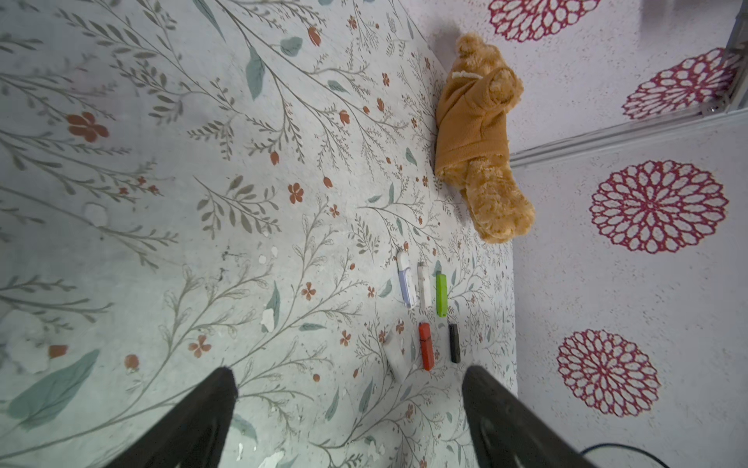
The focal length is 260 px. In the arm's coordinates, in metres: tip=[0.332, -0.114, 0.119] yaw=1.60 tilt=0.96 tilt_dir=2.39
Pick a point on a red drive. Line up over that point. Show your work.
Red drive: pixel (425, 346)
Where the gripper would land: (231, 331)
Error right in the picture ≈ 0.258 m
Error up in the picture ≈ -0.056 m
Picture right, in the arm's axes = (cos(yaw), sin(yaw)) = (cos(1.60), sin(1.60)) = (-0.029, 1.000)
Picture up, in the arm's axes = (-sin(yaw), cos(yaw)) = (-1.000, -0.029)
Move = error right * picture right + error up * picture up = 0.258 * (-0.029, 1.000) + (-0.056) * (-1.000, -0.029) = (0.049, 0.260) m
Goal = tip + move = (0.332, -0.114) + (0.049, 0.260) = (0.381, 0.146) m
Length of the move = sqrt(0.049^2 + 0.260^2) = 0.265 m
Already lined up (within 0.02 m)? 0.265 >= 0.02, so no
